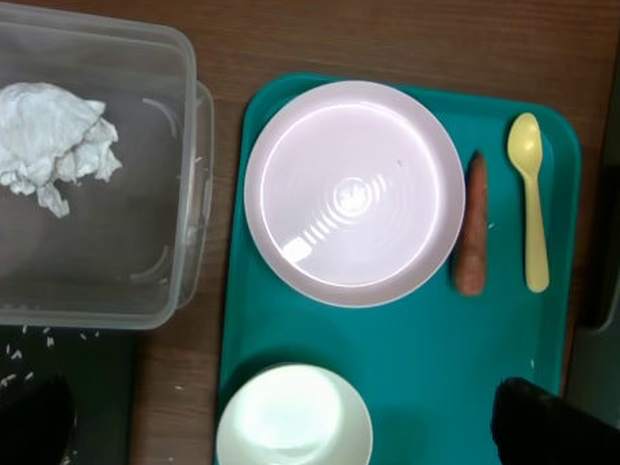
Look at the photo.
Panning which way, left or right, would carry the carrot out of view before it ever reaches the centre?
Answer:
Left.
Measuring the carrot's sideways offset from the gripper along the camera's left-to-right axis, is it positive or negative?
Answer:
Positive.
